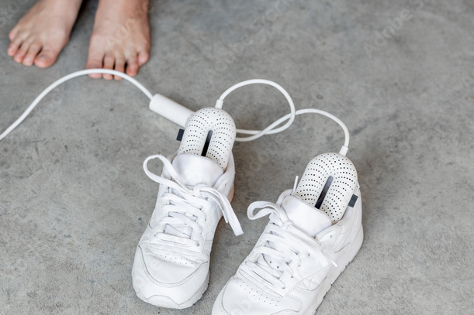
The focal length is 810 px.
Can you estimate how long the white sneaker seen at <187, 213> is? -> 268mm.
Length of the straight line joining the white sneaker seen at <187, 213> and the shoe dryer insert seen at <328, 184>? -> 191mm.
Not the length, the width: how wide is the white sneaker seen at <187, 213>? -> 114mm.
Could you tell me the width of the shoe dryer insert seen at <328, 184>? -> 74mm.
